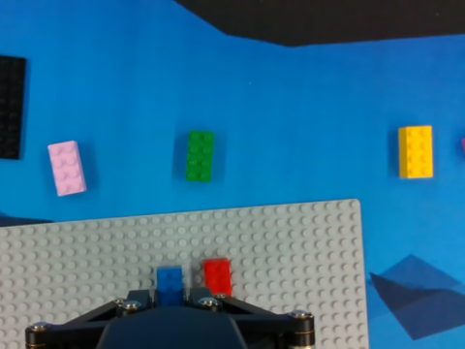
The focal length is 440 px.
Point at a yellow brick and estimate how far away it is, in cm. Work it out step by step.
Pixel: (415, 136)
Edge pixels: (416, 126), (416, 177)
Size in pixels = 177 − 126 = 51 px
True size ≈ 3.2 cm
Depth = focal length × true size / size in pixels = 440 × 3.2 / 51 = 27.6 cm
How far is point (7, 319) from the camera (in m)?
0.279
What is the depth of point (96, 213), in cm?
27.9
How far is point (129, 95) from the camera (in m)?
0.278
